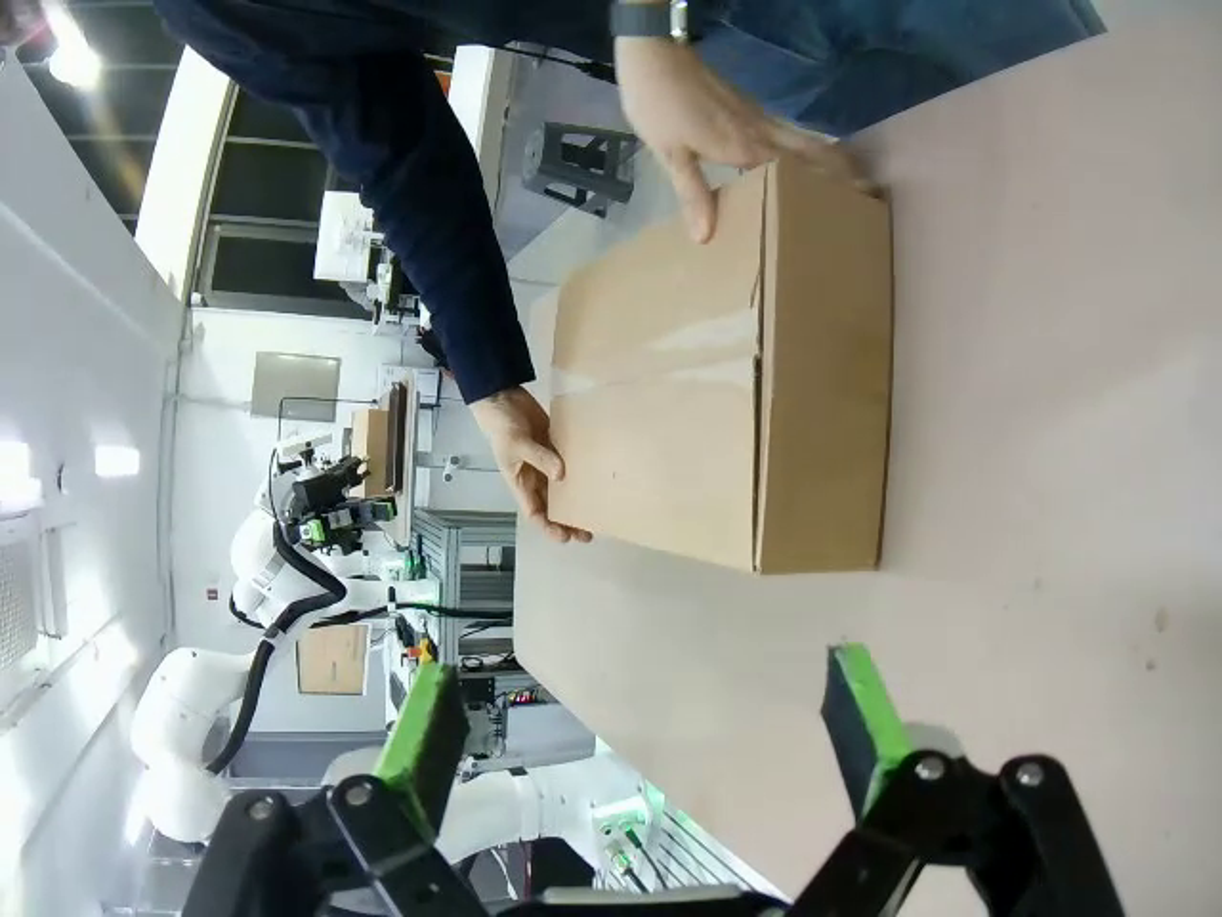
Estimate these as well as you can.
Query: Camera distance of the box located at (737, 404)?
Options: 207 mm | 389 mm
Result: 389 mm
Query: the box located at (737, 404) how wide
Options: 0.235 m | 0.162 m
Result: 0.235 m
